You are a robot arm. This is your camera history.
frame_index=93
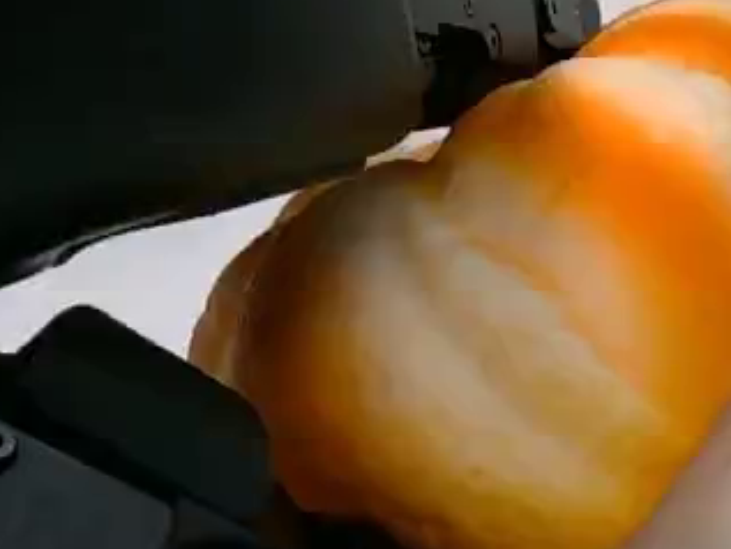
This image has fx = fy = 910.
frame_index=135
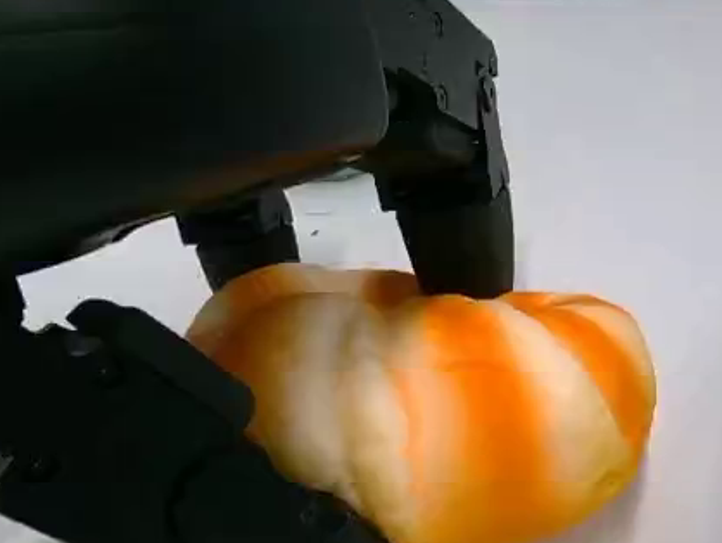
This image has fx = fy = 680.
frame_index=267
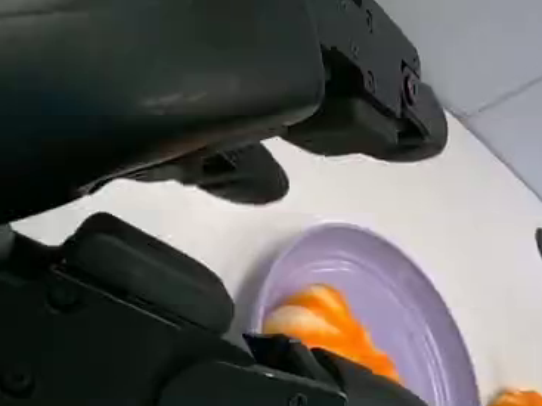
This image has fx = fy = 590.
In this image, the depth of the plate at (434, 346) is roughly 0.397 m.
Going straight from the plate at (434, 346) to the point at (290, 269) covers 0.135 m.
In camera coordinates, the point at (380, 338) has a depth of 0.372 m.
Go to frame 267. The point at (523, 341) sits 0.505 m from the camera.
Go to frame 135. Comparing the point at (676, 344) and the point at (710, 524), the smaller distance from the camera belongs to the point at (710, 524).
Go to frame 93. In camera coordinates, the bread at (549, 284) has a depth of 0.099 m.
